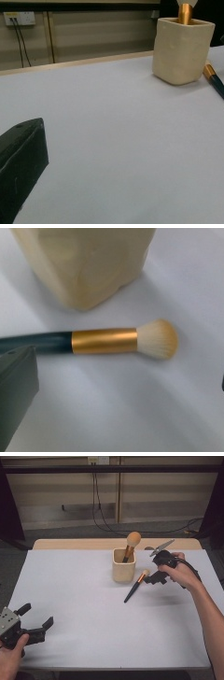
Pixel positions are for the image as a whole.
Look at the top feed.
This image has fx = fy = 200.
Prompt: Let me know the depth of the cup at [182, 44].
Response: About 339mm.

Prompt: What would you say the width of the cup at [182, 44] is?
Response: About 95mm.

